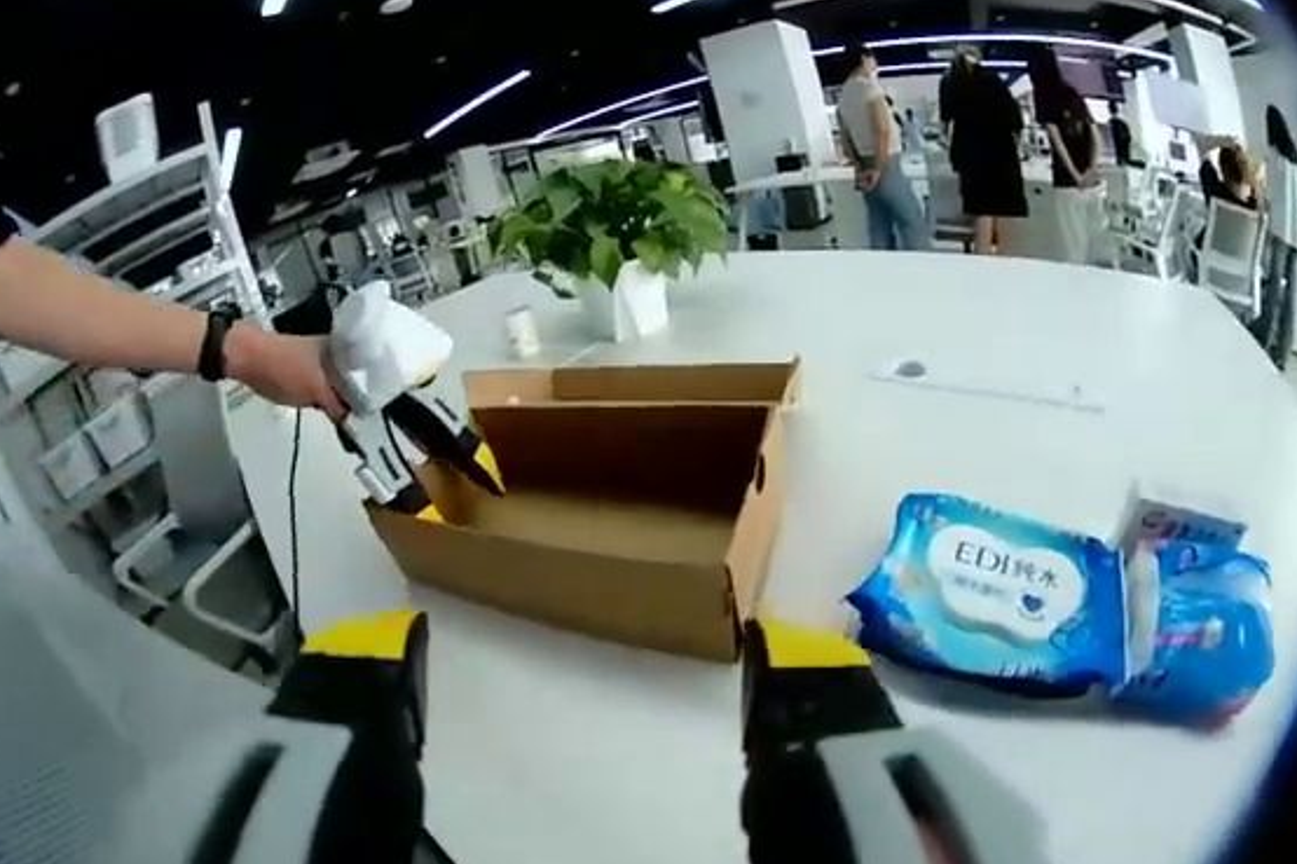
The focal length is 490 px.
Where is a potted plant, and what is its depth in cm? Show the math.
Location: (605, 230)
Opposite edges: (547, 176), (675, 275)
Span in pixels = sqrt((675 - 547)**2 + (275 - 176)**2) = 162 px
Actual span ~ 24.2 cm
Depth = focal length * actual span / span in pixels = 490 * 24.2 / 162 = 73.2 cm
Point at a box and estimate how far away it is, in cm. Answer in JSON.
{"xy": [633, 530], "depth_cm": 38.2}
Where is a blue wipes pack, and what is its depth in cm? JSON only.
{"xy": [979, 593], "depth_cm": 18.7}
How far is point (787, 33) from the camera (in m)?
4.137
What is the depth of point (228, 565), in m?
0.794
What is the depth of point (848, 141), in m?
2.317
